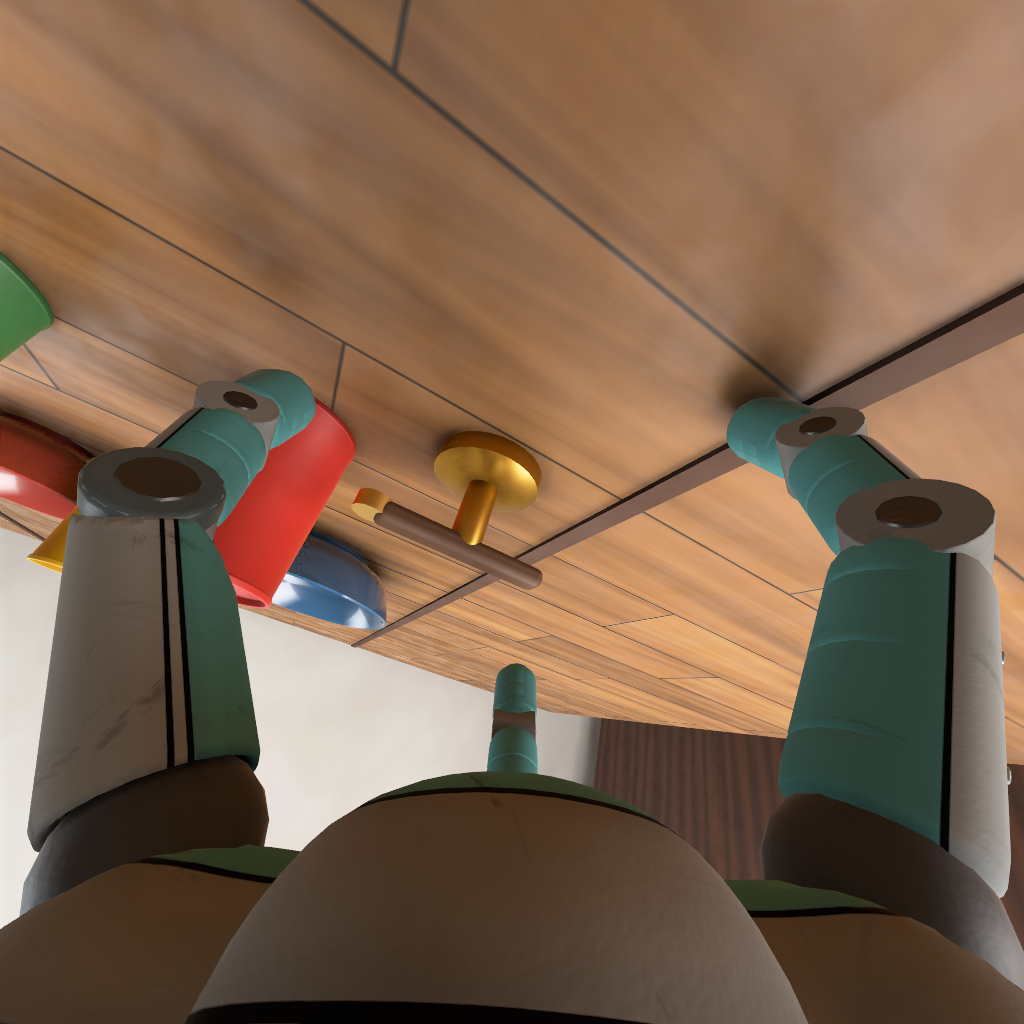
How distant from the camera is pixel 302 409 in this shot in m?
0.13

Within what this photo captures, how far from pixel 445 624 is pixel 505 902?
1.859ft

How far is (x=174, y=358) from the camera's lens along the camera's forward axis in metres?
0.20

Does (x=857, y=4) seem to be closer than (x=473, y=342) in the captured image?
Yes

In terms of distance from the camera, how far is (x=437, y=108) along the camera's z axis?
0.316 ft

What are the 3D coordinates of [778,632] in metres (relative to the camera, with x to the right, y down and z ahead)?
(0.201, 0.091, 0.306)

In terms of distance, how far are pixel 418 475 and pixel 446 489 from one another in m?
0.02

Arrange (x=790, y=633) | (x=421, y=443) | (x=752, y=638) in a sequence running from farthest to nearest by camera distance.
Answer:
(x=752, y=638)
(x=790, y=633)
(x=421, y=443)

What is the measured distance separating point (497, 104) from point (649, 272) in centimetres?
5.4

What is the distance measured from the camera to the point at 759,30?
75mm

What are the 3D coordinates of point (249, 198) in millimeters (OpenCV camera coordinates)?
(-81, -97, 126)

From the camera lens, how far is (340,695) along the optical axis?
4.697ft

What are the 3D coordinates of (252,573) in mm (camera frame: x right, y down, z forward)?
(-110, 26, 172)

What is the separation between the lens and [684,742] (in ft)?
4.31

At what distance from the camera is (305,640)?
1.44 meters

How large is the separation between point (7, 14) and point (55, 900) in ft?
0.63

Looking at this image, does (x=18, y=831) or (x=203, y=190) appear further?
(x=18, y=831)

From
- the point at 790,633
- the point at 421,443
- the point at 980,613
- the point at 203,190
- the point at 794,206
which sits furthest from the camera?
the point at 790,633

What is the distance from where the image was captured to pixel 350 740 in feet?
4.59

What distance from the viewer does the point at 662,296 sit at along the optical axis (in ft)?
0.39

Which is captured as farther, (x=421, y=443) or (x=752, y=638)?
(x=752, y=638)

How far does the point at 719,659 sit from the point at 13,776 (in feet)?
5.58

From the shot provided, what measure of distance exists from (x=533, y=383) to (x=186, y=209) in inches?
5.07
